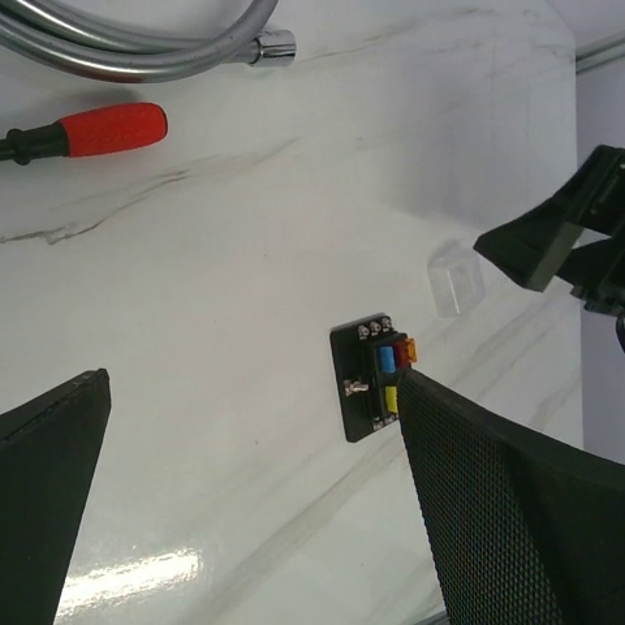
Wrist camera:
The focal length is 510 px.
Does aligning the hand with the coiled grey metal hose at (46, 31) involve moving right? (Y/N) N
I need the approach-axis distance from the fingertips to the coiled grey metal hose. Measure in cm. Use a full sentence. The coiled grey metal hose lies ahead of the gripper tips, along the gripper axis, by 17.3 centimetres.
how far to the red-handled screwdriver from the fingertips
Measure in cm. Use a full sentence. From the end effector fingertips to the red-handled screwdriver it is 16.6 centimetres.
